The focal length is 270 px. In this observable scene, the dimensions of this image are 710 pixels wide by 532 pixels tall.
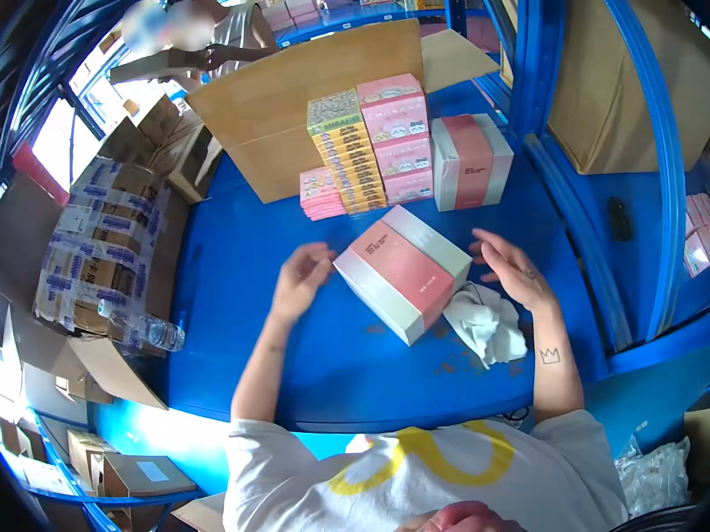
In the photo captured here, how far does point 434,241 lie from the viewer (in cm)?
35.4

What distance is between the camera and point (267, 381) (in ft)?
1.23

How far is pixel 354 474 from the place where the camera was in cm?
24.1

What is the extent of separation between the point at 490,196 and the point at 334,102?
32.7 cm

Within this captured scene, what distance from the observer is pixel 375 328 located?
445 millimetres

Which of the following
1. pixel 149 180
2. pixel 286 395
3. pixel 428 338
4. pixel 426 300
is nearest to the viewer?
pixel 426 300

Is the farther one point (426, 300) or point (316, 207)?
point (316, 207)

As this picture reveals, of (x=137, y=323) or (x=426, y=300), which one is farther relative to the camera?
(x=137, y=323)

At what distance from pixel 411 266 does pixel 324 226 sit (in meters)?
0.29

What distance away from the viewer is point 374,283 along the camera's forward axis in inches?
13.75

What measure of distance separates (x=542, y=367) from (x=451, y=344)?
0.495ft

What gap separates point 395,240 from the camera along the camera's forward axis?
14.51 inches

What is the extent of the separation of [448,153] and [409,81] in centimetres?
13.1

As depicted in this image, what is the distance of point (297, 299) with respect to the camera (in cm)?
39.0

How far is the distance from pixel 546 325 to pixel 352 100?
421 mm

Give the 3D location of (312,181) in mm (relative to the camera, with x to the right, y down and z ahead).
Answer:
(-84, -165, 512)

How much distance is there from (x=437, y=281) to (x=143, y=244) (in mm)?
644

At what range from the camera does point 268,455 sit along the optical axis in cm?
29.0

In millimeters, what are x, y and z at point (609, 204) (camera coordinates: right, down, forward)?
(570, -128, 397)

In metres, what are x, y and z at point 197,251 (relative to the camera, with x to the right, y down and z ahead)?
(-0.421, -0.032, 0.641)

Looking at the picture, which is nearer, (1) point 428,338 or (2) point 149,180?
(1) point 428,338

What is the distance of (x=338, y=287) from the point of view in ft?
1.54

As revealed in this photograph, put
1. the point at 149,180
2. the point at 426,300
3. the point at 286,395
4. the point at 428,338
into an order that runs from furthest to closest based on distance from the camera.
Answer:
1. the point at 149,180
2. the point at 286,395
3. the point at 428,338
4. the point at 426,300
